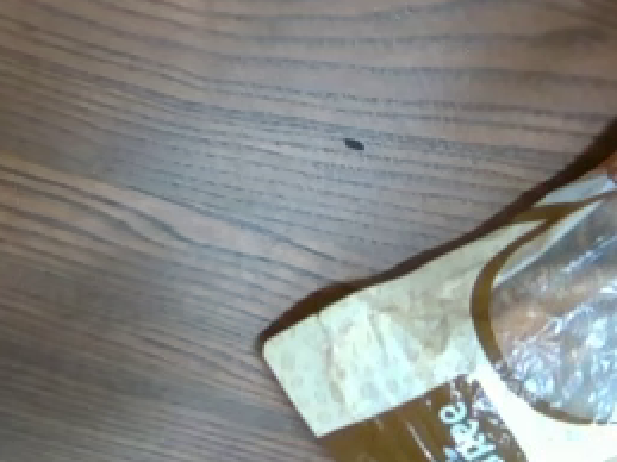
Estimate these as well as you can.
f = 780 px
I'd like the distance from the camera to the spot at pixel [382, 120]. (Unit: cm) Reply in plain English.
Around 33.4 cm.

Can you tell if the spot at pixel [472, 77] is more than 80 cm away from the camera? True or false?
False

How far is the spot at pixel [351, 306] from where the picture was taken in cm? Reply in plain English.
Roughly 30.8 cm from the viewpoint.

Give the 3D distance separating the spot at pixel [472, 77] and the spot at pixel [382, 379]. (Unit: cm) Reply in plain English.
I get 13.4 cm.

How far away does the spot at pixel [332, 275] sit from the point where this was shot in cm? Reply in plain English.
Depth: 33.0 cm.

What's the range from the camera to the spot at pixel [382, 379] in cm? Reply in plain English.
About 30.2 cm.

